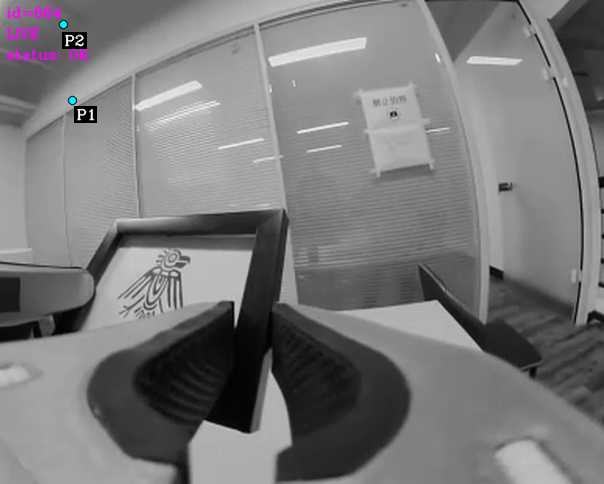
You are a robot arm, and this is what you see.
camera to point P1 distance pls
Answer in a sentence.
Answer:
The estimated depth of point P1 from the camera is 1.41m.
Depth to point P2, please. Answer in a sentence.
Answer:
Point P2 sits 1.07m from the camera.
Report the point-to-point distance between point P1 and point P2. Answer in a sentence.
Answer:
A string stretched from point P1 to point P2 would measure 1.15m.
